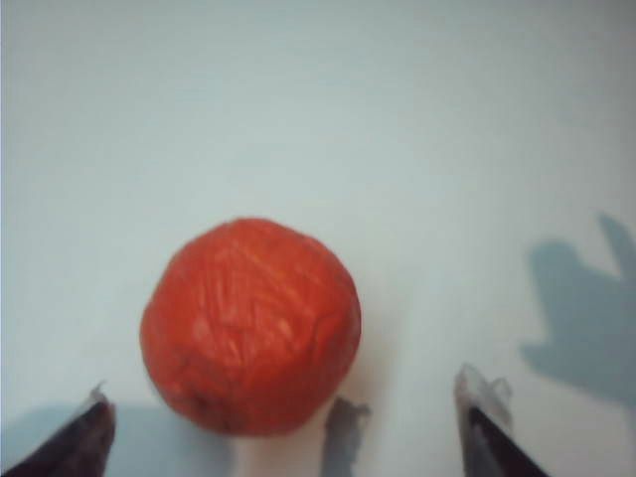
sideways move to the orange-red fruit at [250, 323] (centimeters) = left: 1.2
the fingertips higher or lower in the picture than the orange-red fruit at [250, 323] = lower
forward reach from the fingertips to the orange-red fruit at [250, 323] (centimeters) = 3.3
